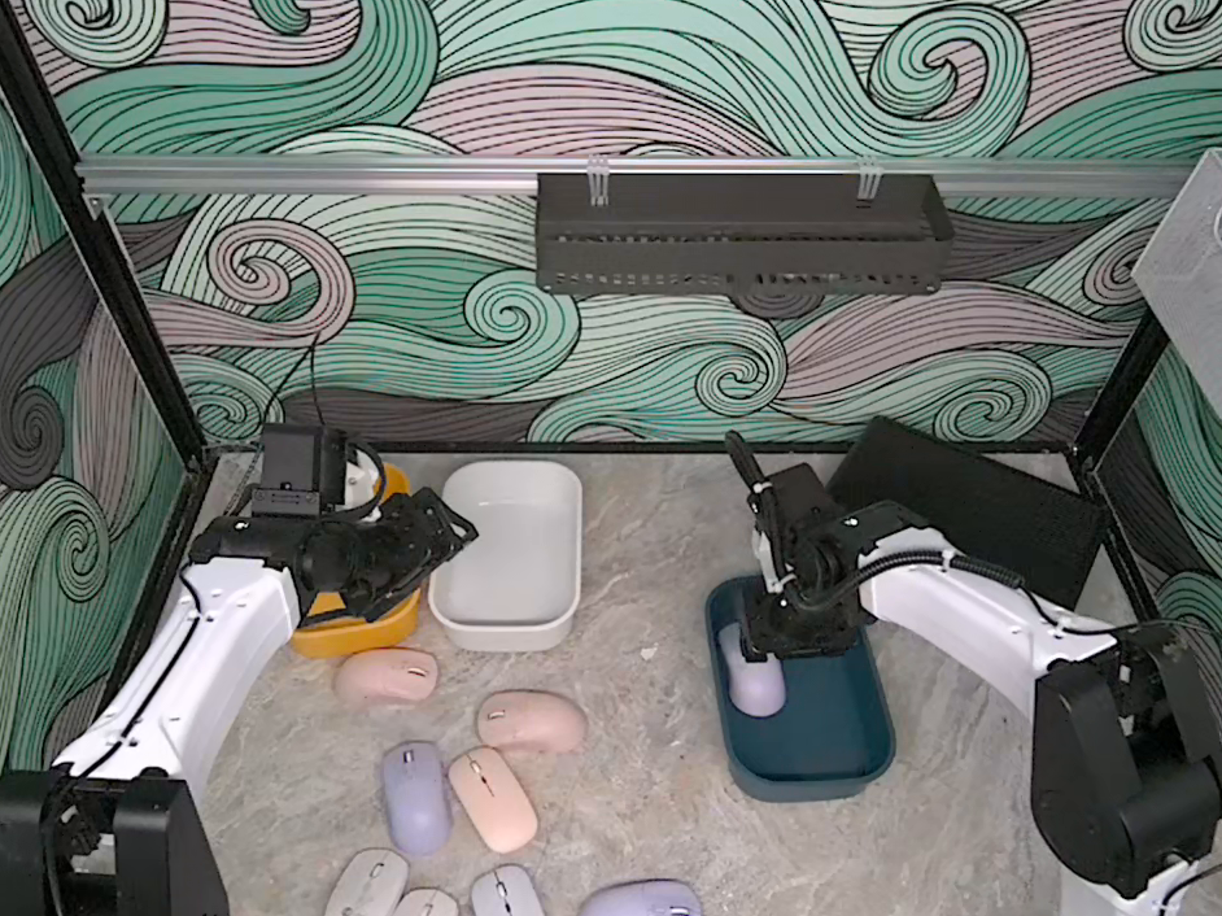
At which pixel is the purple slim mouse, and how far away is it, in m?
(418, 798), 0.906 m
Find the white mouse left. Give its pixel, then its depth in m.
(371, 884), 0.853 m
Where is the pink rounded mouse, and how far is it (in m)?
(528, 723), 0.953 m
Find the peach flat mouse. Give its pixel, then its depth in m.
(481, 784), 0.916 m
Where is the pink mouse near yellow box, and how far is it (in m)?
(366, 675), 0.996 m
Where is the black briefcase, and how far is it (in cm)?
(1031, 524), 109.1 cm
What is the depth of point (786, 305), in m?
1.13
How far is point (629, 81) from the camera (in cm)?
90.8
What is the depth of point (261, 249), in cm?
106.4
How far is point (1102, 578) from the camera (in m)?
1.10
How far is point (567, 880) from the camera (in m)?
0.88
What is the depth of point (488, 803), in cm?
90.7
